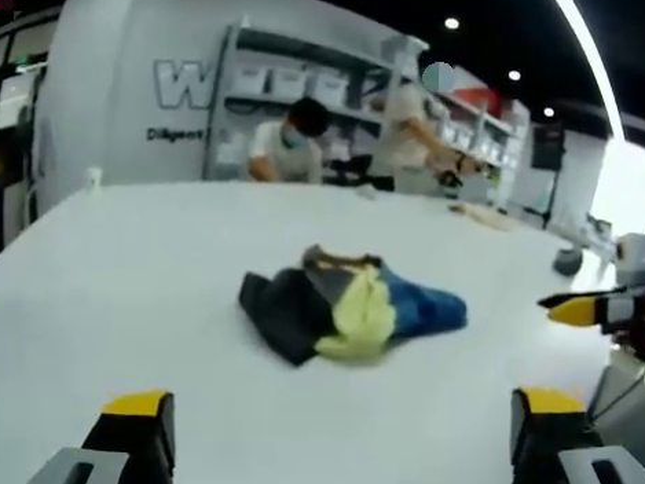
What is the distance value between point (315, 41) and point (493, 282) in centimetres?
239.3

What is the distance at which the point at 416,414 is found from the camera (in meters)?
0.213

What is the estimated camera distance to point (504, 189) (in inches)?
164.83

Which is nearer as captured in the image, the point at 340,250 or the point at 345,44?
the point at 340,250

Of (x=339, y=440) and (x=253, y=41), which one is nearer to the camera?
(x=339, y=440)

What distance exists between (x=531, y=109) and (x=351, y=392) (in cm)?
623.2

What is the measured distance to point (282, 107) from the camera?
2.706m

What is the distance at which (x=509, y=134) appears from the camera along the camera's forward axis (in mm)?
3670

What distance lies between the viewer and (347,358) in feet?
0.913

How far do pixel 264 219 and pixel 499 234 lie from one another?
94.8 centimetres

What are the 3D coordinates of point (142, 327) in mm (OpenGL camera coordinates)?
(-197, -88, -264)

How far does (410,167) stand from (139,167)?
230.9 cm

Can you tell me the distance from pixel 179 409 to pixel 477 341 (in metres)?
0.350

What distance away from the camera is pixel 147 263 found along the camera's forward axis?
39.9cm

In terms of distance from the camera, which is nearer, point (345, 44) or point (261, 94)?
point (261, 94)

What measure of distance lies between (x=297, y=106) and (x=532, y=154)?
1.903 meters

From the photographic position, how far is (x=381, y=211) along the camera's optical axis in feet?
3.301

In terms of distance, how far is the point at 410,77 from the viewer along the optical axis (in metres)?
2.545

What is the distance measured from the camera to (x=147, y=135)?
7.267 feet

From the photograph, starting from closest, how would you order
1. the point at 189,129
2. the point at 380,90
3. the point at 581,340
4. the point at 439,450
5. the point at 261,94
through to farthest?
1. the point at 439,450
2. the point at 581,340
3. the point at 261,94
4. the point at 189,129
5. the point at 380,90

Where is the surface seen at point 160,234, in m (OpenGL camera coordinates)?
(-0.320, 0.021, -0.515)

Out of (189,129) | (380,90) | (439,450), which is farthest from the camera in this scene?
(380,90)

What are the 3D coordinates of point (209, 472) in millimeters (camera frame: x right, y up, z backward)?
(-79, -150, -139)
